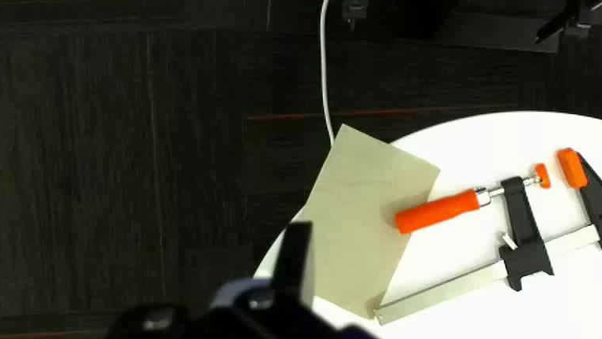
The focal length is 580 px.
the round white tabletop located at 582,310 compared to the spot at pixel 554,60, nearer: The round white tabletop located at 582,310.
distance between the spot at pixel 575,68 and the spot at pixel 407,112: 39 cm.
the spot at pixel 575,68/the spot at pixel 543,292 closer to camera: The spot at pixel 543,292.
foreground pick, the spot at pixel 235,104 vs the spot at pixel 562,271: The spot at pixel 562,271.
